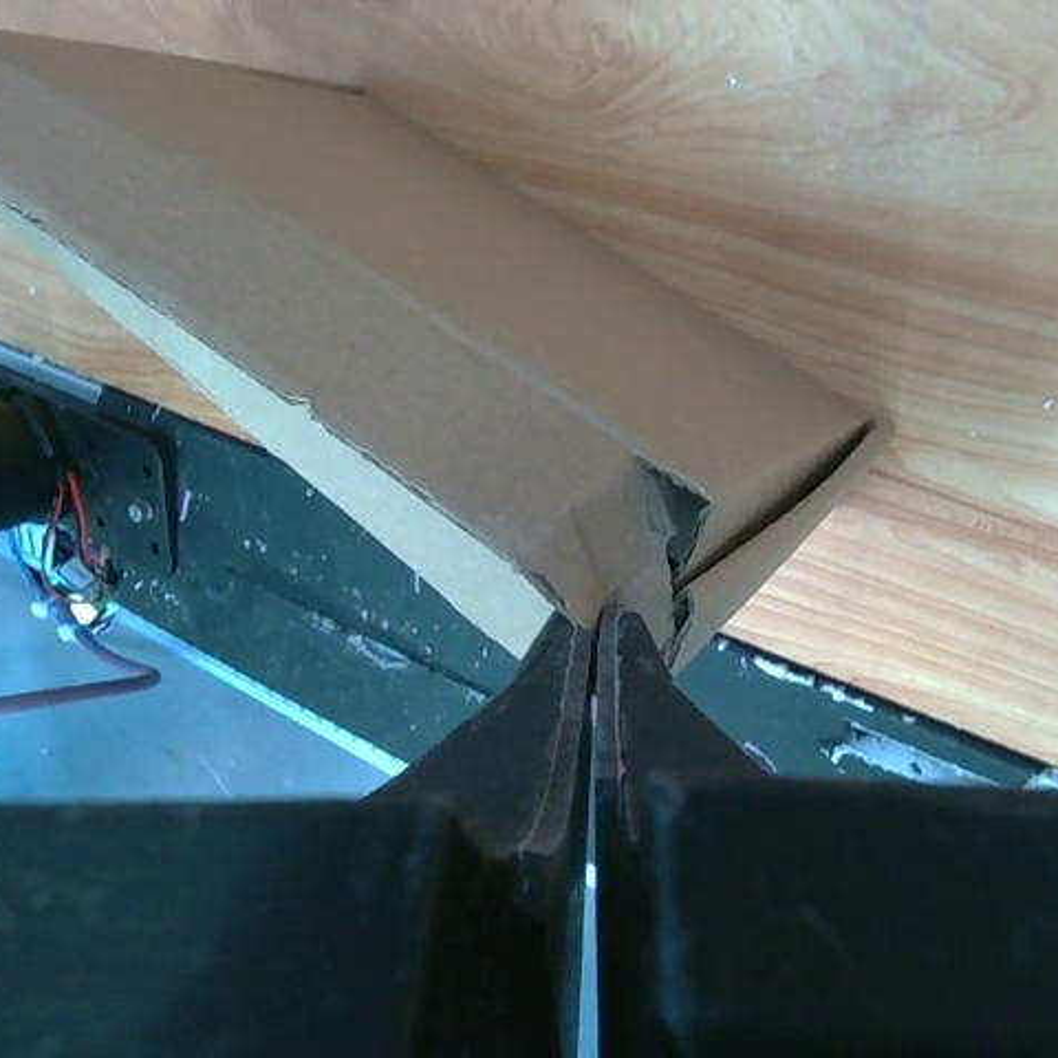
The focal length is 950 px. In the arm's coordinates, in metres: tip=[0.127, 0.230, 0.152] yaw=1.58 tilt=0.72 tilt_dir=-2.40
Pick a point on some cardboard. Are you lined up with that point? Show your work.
Cardboard: pixel (578, 450)
Spot straight below the gripper: (836, 429)
Gap right in the picture ~ -0.008 m
Gap up in the picture ~ 0.024 m, after correcting for the viewing angle (in raw pixels, the point is below the landing spot)
Picture right, in the arm's axes = (cos(yaw), sin(yaw)) = (cos(1.58), sin(1.58)) = (-0.009, 1.000)
Picture up, in the arm's axes = (-sin(yaw), cos(yaw)) = (-1.000, -0.009)
Move = gap right * picture right + gap up * picture up = -0.008 * (-0.009, 1.000) + 0.024 * (-1.000, -0.009) = (-0.024, -0.008) m
New position = tip + move = (0.127, 0.230) + (-0.024, -0.008) = (0.103, 0.222) m
Distance to move = sqrt((-0.024)**2 + (-0.008)**2) = 0.025 m
Lined up (within 0.02 m)? 0.025 >= 0.02, so no
